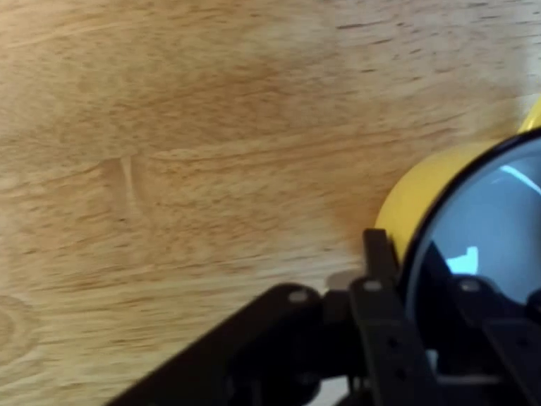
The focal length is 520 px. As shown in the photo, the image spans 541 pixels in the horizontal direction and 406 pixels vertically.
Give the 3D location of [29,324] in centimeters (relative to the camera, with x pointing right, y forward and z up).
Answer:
(-10.6, 23.7, -5.4)

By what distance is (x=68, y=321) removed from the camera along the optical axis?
0.24 m

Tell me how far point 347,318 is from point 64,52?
168 millimetres

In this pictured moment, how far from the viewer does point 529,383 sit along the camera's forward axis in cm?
8.4

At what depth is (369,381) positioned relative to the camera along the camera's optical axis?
0.09m

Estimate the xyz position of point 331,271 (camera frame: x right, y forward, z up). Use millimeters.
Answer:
(27, 227, -30)

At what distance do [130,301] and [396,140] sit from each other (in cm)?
13.6

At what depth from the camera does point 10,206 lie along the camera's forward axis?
23.0 cm

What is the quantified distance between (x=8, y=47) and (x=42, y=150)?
43mm

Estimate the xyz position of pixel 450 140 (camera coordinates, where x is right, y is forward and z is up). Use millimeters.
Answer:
(77, 216, 27)

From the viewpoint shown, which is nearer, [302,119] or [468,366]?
[468,366]

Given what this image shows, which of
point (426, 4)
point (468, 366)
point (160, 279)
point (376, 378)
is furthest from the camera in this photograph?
point (160, 279)

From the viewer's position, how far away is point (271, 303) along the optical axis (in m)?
0.12

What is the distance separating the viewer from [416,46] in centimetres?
21.2

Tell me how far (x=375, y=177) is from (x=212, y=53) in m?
0.09

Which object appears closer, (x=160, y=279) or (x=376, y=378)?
(x=376, y=378)

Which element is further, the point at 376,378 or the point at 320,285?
the point at 320,285

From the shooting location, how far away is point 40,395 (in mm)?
242

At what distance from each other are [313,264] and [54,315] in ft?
0.38

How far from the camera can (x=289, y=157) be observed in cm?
22.1

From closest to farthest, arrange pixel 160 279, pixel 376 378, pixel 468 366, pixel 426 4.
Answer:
pixel 376 378, pixel 468 366, pixel 426 4, pixel 160 279

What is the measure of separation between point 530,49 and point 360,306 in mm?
155

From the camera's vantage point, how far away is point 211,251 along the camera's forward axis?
0.23m
